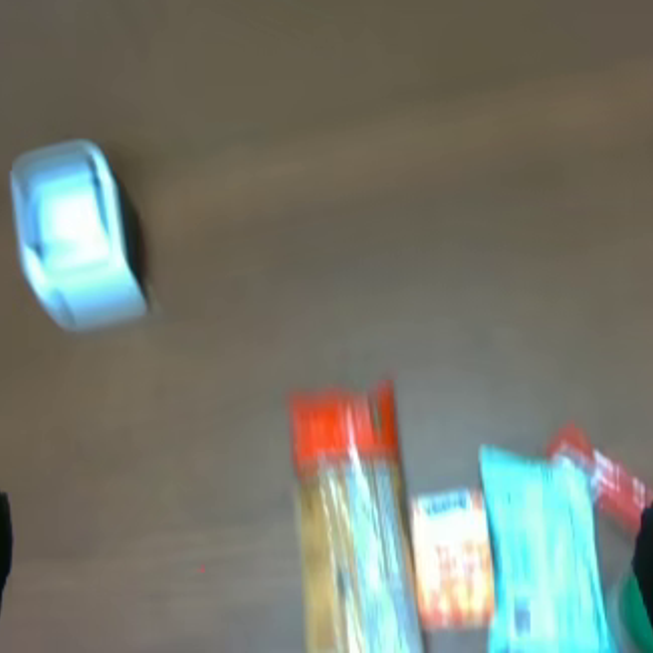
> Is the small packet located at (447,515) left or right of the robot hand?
Right.
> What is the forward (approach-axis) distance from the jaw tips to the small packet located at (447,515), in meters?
Approx. 0.284 m.
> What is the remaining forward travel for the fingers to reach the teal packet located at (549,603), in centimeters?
Approx. 22.3 cm.
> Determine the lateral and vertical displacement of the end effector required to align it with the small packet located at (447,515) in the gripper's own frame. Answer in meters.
Right: 0.083 m, down: 0.269 m.
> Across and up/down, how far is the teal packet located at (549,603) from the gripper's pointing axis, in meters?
Right: 0.141 m, down: 0.285 m.
